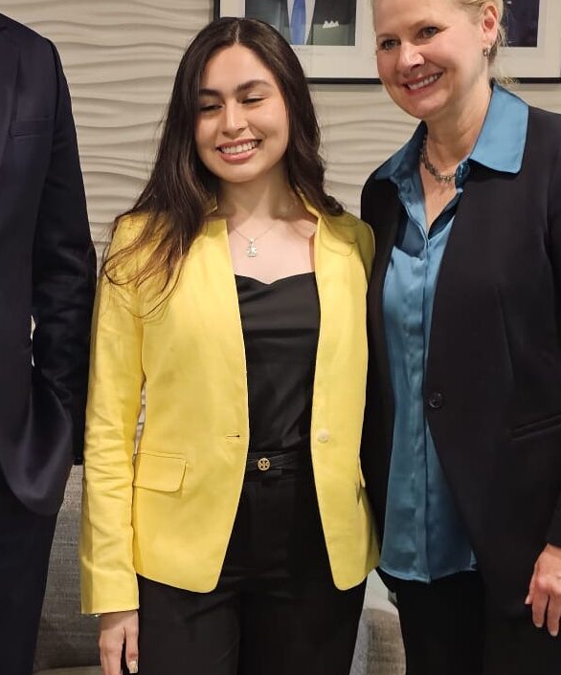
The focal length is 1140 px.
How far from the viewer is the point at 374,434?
175 centimetres

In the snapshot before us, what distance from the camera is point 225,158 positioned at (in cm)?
172

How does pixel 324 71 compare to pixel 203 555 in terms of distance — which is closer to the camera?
pixel 203 555

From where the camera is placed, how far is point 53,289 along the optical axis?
1809 millimetres

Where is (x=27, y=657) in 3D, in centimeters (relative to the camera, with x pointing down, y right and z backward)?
(52, -41, -180)

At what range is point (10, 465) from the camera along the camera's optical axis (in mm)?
1667

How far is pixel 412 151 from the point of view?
1792 mm

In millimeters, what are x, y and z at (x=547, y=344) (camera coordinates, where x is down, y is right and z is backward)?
(11, 363, -1607)

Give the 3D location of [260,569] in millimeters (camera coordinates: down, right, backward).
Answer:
(346, -29, -1697)

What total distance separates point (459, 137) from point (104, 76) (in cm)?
118

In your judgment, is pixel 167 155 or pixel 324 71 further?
pixel 324 71

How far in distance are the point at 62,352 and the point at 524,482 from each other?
28.7 inches

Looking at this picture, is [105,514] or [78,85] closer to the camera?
[105,514]

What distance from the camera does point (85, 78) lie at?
8.64 feet

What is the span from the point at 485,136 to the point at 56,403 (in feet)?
2.49

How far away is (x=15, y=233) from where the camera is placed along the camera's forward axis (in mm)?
1688

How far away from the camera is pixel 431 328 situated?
1657 millimetres

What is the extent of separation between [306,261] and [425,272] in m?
0.18

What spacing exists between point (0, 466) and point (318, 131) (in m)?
0.72

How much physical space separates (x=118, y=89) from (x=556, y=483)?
1494 mm

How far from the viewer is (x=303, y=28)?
2701mm
